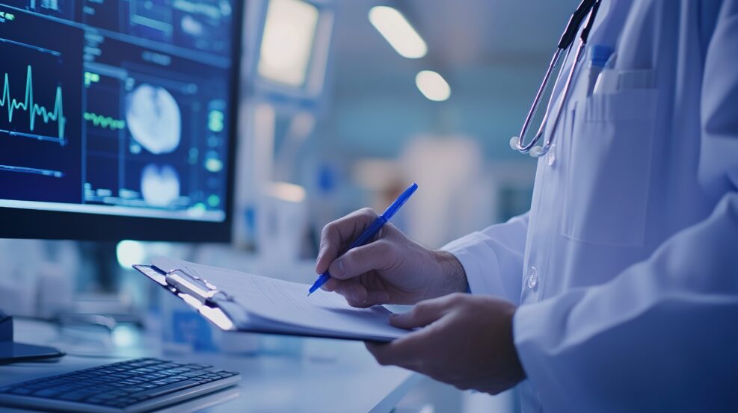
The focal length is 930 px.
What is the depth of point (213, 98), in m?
1.109
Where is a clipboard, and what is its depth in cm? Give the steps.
Pixel: (245, 316)
Edges: (133, 266), (407, 331)
Span in pixels = √((407 − 133)² + (331 − 266)²) = 282 px
Actual span ≈ 22.0 cm
Depth = focal length × actual span / span in pixels = 930 × 22.0 / 282 = 72.6 cm
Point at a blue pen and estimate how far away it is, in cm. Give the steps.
Pixel: (370, 231)
Edges: (307, 294), (416, 184)
Span in pixels = √((416 − 307)² + (294 − 184)²) = 155 px
Actual span ≈ 15.3 cm
Depth = focal length × actual span / span in pixels = 930 × 15.3 / 155 = 91.8 cm
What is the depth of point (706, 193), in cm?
79.7
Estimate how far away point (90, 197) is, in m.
0.937
